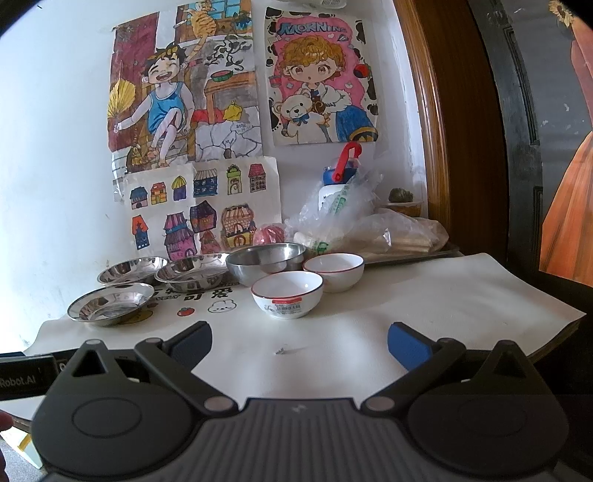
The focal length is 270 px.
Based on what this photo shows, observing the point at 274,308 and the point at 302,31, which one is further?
the point at 302,31

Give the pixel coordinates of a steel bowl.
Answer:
(265, 261)

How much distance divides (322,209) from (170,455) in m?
0.482

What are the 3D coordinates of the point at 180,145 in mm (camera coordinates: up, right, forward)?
(249, -268, 538)

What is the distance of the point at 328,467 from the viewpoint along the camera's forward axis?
3.7 centimetres

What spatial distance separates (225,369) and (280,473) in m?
0.226

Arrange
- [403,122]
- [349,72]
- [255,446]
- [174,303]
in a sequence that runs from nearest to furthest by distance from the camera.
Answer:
[255,446], [174,303], [349,72], [403,122]

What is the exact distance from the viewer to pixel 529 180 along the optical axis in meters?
0.480

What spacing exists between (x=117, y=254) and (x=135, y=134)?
11.56 inches

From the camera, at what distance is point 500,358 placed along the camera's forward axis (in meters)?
0.064

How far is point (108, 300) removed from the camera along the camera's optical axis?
0.384 metres

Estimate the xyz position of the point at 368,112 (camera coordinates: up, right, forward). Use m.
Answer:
(0.352, 0.169, 0.590)

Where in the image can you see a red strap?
(339,178)

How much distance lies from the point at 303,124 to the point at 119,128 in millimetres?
441

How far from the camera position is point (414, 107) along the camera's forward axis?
56.4cm

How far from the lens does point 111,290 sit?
40.5cm

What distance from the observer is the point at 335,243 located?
435 mm

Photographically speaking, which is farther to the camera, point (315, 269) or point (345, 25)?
point (345, 25)

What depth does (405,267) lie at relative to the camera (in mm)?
442
